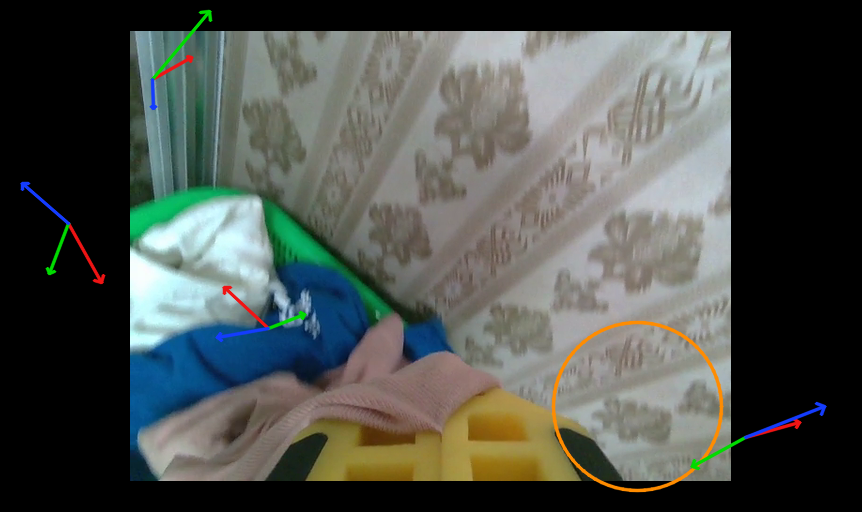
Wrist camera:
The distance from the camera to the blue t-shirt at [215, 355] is 27.4cm.
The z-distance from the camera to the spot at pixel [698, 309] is 25.0cm.
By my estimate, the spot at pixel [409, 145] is 27.2cm from the camera.
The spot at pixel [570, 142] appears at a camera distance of 22.2cm.
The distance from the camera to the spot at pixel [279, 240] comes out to 35.5cm.
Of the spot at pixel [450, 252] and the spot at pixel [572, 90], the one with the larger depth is the spot at pixel [450, 252].
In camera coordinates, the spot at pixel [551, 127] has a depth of 22.2cm.
